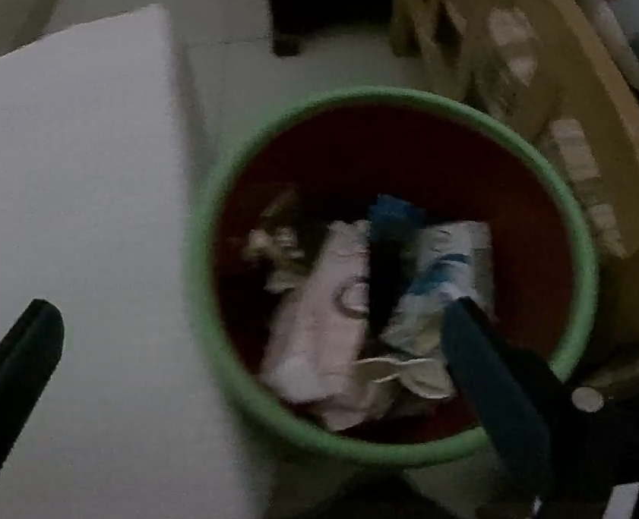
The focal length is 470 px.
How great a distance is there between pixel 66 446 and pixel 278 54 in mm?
919

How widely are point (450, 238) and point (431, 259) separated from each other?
22mm

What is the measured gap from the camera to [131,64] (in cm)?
36.9

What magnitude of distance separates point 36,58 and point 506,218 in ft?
1.540

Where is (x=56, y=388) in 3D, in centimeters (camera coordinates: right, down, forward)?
(-16.3, 9.0, 25.9)

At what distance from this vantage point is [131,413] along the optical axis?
25.5 cm

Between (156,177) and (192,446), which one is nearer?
(192,446)

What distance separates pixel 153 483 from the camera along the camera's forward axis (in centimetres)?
23.9

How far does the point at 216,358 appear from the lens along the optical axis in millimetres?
242

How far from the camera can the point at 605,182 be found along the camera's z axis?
0.259 metres

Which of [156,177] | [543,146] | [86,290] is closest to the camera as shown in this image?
[86,290]

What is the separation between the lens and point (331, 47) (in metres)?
0.970

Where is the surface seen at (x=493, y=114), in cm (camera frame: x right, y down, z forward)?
(18.6, -14.3, 44.9)

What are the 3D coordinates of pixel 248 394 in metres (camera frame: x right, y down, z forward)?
(-0.034, 0.071, 0.233)

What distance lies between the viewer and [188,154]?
1.096ft

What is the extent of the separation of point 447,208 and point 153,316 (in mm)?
248

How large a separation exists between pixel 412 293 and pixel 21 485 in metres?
0.308

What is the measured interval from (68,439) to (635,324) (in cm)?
35.7

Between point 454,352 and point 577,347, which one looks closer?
point 454,352

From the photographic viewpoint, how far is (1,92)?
14.44 inches

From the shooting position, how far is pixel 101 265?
294mm

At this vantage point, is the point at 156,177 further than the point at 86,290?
Yes

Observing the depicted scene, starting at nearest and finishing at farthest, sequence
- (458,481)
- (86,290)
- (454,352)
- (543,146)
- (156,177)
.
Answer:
1. (454,352)
2. (86,290)
3. (156,177)
4. (543,146)
5. (458,481)
